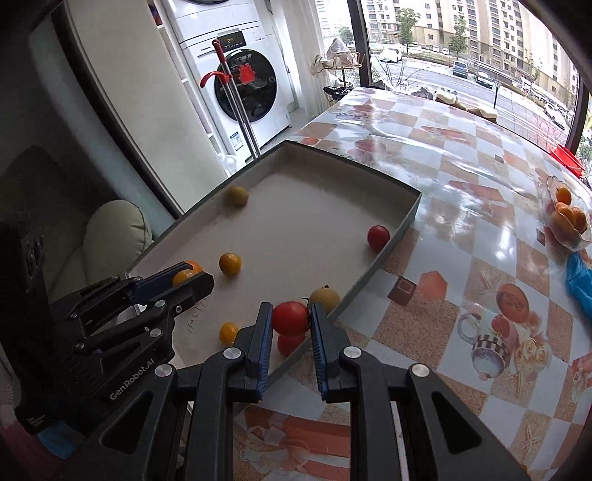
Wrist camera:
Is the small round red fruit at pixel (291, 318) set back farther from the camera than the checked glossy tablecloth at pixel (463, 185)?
no

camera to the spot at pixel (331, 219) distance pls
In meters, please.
0.246 meters

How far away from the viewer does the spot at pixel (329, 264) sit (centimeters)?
21.6 centimeters

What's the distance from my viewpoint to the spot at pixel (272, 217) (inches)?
10.5 inches

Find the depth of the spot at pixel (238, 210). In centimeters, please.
28.6 centimeters

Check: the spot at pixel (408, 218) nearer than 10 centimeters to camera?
no

